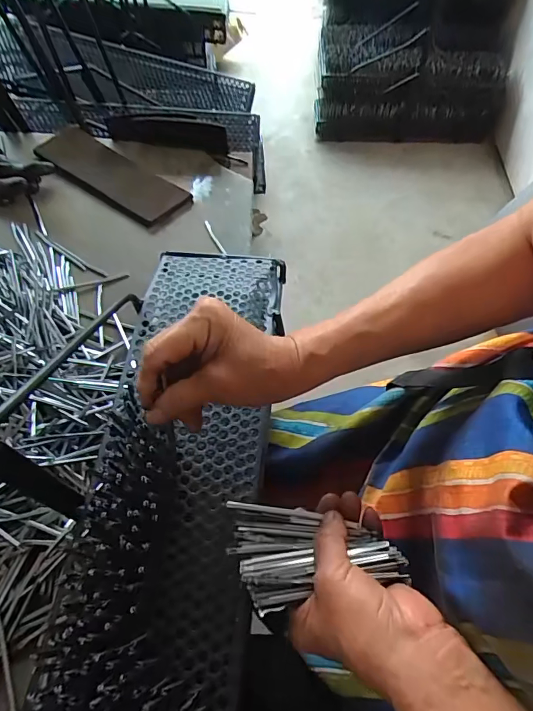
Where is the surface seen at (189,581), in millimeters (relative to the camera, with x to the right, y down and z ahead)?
(-72, 212, 414)

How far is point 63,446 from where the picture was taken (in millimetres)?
461

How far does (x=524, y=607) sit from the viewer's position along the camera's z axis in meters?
0.226

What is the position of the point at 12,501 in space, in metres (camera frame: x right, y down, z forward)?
(-0.235, 0.135, 0.409)

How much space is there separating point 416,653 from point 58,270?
0.575 m

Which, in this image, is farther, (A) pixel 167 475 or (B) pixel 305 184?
(B) pixel 305 184

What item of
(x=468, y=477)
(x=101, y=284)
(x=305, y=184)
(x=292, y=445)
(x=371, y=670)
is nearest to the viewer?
(x=371, y=670)

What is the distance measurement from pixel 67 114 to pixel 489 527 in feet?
3.412

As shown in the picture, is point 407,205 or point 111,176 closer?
point 111,176

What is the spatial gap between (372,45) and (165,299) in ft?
4.853

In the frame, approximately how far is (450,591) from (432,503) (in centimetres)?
5.5

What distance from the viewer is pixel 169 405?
30.2 cm

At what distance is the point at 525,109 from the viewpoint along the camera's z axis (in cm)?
136.4

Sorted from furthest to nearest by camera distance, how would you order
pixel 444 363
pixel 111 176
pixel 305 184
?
pixel 305 184 → pixel 111 176 → pixel 444 363

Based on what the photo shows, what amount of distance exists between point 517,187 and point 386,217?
477 millimetres

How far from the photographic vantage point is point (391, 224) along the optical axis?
4.392 feet

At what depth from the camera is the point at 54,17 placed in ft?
2.414

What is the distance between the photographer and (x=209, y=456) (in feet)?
1.540

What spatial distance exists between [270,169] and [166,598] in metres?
1.361

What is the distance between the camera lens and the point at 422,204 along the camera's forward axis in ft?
4.504

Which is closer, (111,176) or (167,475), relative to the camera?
(167,475)

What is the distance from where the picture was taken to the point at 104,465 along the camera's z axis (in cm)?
46.0

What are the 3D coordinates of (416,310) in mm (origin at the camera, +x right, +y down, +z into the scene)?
(111, -33, 325)
